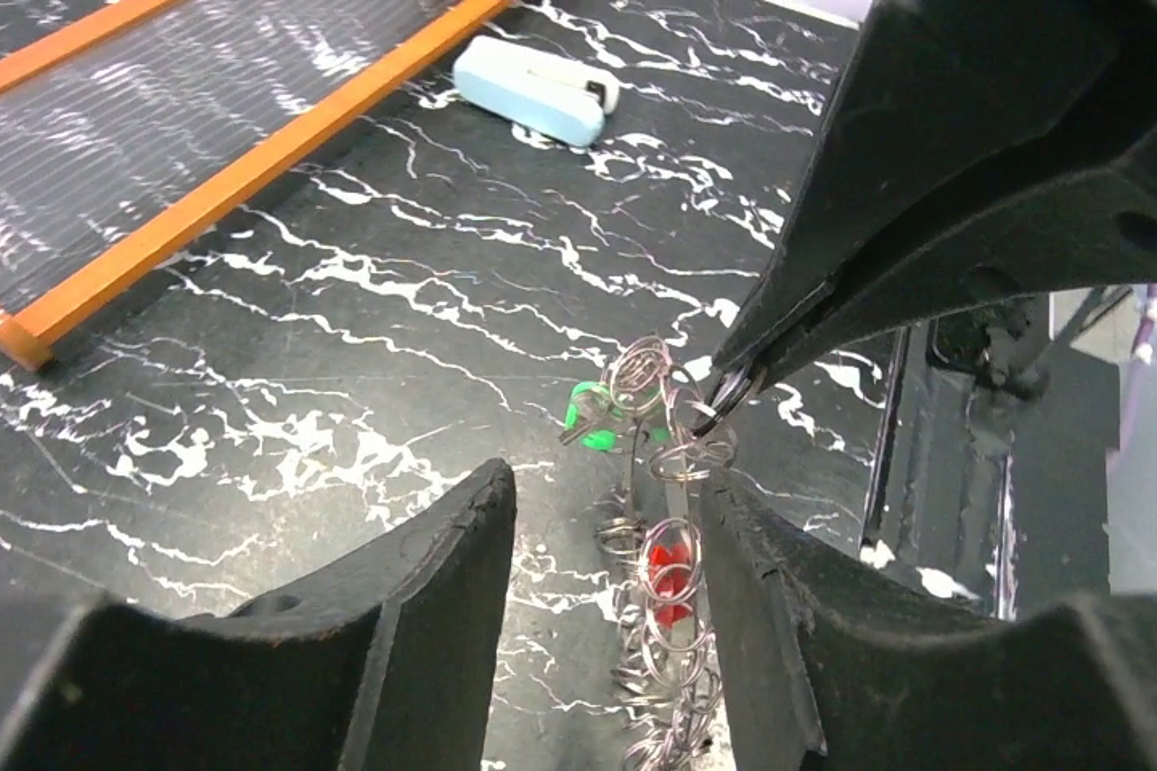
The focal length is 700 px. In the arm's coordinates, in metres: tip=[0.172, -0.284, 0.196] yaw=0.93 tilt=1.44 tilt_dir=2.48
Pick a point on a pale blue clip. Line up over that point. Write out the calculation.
Pale blue clip: pixel (540, 89)
Going straight down, the gripper lands at: (556, 652)
Offset right in the picture ≈ -0.028 m
Offset up in the picture ≈ 0.342 m
Picture right, in the arm's axes = (cos(yaw), sin(yaw)) = (cos(0.93), sin(0.93)) = (0.598, 0.802)
Picture up, in the arm's axes = (-sin(yaw), cos(yaw)) = (-0.802, 0.598)
Move = offset right × picture right + offset up × picture up = -0.028 × (0.598, 0.802) + 0.342 × (-0.802, 0.598) = (-0.291, 0.182) m
New position = tip + move = (0.172, -0.284) + (-0.291, 0.182) = (-0.119, -0.102) m
Distance to move = √((-0.291)² + 0.182²) = 0.343 m
Already lined up (within 0.02 m)? 0.343 ≥ 0.02, so no
